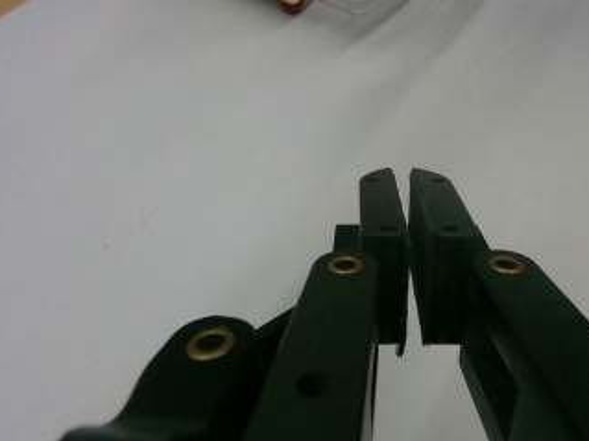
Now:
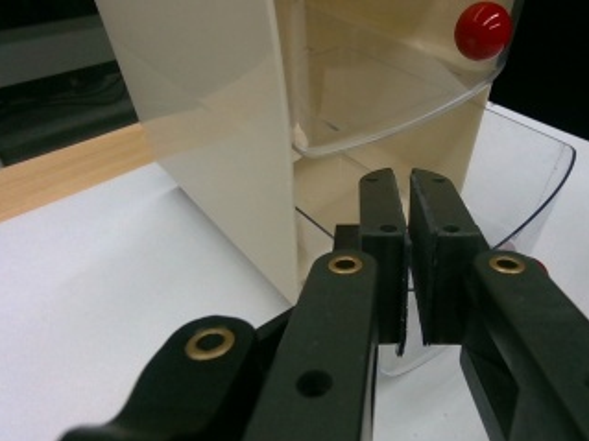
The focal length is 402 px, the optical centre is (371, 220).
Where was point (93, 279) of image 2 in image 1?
[124, 25]
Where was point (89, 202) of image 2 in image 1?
out of view
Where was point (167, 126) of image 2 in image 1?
out of view
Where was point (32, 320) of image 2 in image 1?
[94, 53]
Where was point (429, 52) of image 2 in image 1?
out of view
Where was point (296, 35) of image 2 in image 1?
out of view
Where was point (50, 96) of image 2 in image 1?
out of view
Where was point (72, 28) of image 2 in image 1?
out of view
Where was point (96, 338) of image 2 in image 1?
[148, 53]
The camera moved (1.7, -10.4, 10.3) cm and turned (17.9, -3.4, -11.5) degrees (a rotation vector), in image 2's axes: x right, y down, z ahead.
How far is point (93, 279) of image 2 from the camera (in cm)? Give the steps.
Same point in image 1: (124, 25)
Lens distortion: small
Corrected for the turn = (124, 25) rotated by (-17.9, 3.4, 11.5) degrees = (205, 131)
Parallax in y = 131 - 279 = -148 px
Pixels from centre = 131 - 220 = -89 px
Depth = (focal length × move down - pixels from centre × move ahead) / parallax = (402 × (-10.4) - (-89) × 10.3) / (-148) = (-4180.8 - (-916.7)) / (-148) = -3264.1 / (-148) = 22.1 cm
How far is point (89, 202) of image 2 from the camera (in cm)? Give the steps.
Same point in image 1: out of view, so can't triangulate
Depth ≈ 25.5 cm
